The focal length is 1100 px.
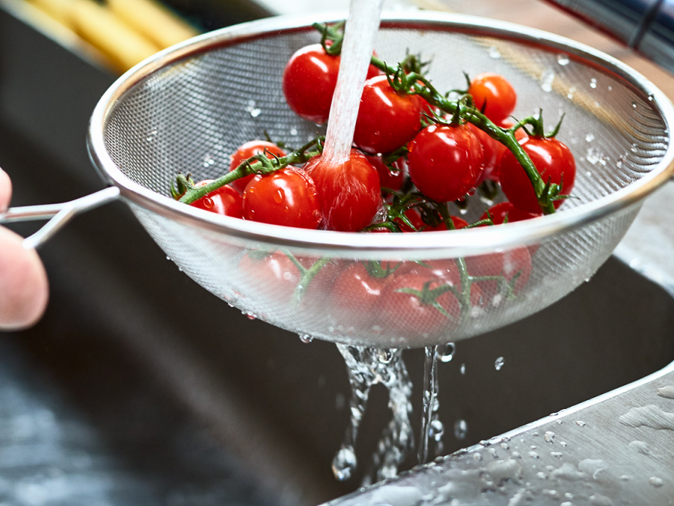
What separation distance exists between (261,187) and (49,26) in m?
0.63

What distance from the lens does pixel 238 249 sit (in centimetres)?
50

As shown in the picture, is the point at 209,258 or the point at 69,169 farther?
the point at 69,169

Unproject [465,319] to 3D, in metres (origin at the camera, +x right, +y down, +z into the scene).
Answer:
(0.06, 0.03, 0.55)

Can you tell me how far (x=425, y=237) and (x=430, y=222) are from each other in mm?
137

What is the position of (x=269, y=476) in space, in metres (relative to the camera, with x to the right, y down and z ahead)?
(-0.05, 0.17, 0.84)

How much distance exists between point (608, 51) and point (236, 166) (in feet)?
1.56

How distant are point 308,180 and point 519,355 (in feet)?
0.91

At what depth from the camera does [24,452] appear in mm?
902

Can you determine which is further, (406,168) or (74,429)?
(74,429)

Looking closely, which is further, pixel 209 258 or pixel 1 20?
pixel 1 20

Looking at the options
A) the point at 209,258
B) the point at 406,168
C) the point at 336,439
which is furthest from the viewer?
the point at 336,439

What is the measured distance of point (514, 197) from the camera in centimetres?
61

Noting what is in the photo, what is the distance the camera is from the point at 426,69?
739 millimetres

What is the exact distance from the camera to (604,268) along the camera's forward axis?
73 centimetres

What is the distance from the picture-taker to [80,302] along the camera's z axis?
979 mm

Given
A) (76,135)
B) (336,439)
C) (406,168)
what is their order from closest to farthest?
(406,168) < (336,439) < (76,135)

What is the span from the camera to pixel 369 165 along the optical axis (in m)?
0.57

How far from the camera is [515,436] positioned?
0.57 metres

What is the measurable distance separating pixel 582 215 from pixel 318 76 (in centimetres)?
20

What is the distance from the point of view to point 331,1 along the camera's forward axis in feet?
3.07

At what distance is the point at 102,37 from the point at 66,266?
0.74ft

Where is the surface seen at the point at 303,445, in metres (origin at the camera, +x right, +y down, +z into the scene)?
(-0.03, 0.15, 0.85)
